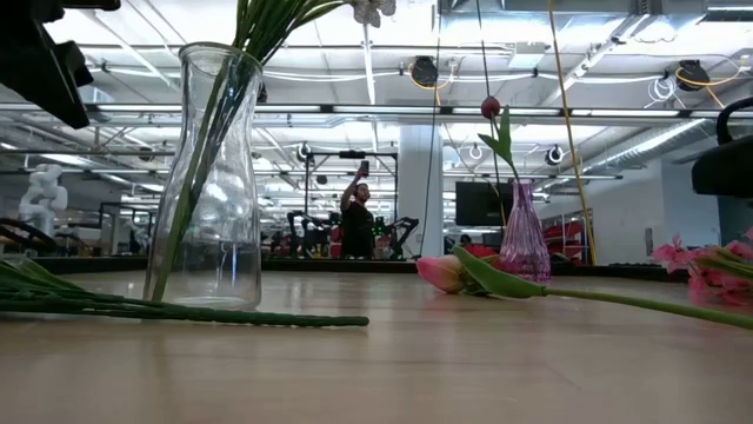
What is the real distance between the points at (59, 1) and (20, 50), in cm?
8.7
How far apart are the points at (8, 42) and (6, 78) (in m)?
0.053
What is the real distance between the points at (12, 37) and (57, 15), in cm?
7.9
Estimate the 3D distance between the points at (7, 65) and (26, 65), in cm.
0.9
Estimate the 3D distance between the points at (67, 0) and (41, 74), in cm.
9.8
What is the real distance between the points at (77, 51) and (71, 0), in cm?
3.9
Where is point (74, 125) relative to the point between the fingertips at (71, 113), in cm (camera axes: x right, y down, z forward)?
-0.7, 0.6, 1.2
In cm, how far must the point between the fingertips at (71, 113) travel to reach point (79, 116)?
1.5
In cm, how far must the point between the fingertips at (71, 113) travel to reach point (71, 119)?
1.5
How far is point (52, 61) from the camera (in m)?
0.255
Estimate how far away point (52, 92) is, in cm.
25.5
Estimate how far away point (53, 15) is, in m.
0.306
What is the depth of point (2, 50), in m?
0.243
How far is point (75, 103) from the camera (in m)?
0.289
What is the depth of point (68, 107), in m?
0.287
